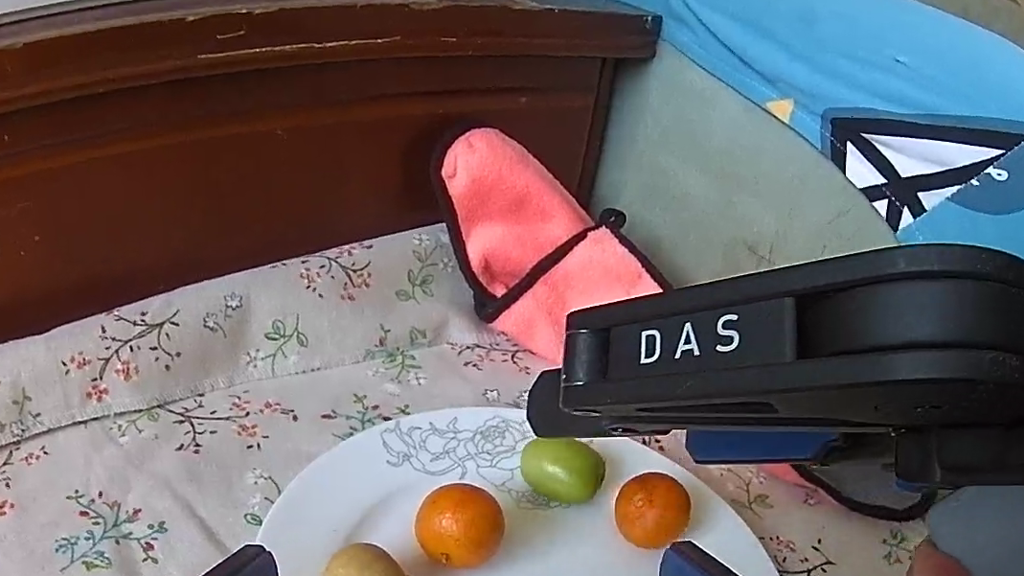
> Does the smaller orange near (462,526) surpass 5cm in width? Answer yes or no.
No
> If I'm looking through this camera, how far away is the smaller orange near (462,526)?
25.1cm
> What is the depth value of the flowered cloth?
28.8cm
